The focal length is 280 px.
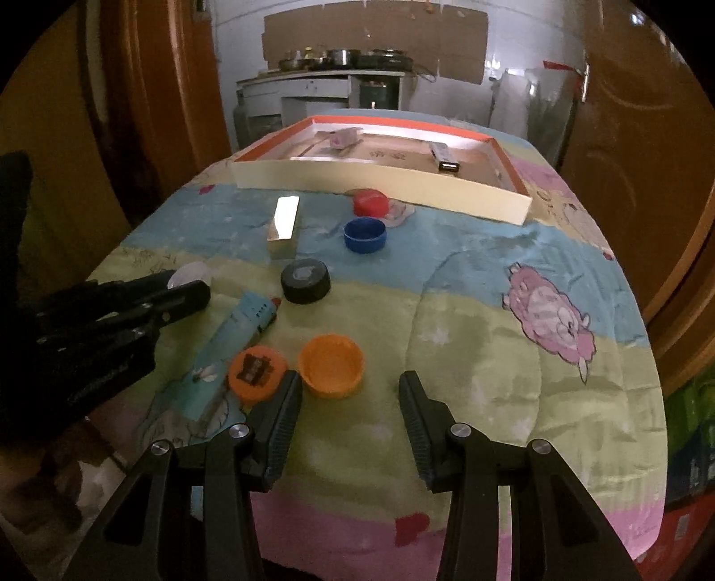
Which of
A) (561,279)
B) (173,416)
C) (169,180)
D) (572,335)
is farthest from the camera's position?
(169,180)

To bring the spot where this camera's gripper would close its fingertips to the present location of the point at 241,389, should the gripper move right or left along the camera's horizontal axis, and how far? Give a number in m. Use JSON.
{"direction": "left", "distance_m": 0.052}

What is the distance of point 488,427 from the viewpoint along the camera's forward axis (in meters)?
0.111

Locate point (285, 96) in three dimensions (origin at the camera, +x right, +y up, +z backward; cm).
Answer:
(-45.8, 145.2, -146.5)

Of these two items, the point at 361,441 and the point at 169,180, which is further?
the point at 169,180

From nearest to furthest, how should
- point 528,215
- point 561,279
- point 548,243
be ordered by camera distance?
point 561,279 → point 548,243 → point 528,215

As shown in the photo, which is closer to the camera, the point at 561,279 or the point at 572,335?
the point at 572,335

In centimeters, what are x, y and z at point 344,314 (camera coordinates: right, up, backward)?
(-0.4, -0.5, -15.7)

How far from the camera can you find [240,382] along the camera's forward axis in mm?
118

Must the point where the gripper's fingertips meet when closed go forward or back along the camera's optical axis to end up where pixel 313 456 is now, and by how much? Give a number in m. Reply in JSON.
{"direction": "back", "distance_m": 0.023}

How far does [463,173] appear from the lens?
28.5 centimetres

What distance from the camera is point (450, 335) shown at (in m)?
0.145

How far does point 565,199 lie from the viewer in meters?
0.277

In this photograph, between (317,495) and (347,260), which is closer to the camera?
(317,495)

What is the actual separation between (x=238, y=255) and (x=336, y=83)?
1.774 m

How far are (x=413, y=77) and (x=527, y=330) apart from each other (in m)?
2.071

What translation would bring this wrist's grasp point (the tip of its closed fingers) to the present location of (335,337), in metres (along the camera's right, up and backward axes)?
(-0.009, 0.021, -0.004)

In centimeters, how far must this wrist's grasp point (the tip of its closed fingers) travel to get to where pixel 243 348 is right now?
6.0

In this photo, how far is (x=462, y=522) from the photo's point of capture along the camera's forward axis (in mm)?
43

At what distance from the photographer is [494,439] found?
10.7 centimetres

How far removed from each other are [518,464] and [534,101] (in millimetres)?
2020

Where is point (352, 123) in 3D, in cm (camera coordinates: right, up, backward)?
(0.1, 30.0, -38.2)

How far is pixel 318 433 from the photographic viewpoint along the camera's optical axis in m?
0.114

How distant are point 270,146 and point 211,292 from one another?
24.1 centimetres

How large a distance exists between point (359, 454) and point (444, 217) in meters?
0.196

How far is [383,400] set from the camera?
0.124 meters

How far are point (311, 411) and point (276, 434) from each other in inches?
1.68
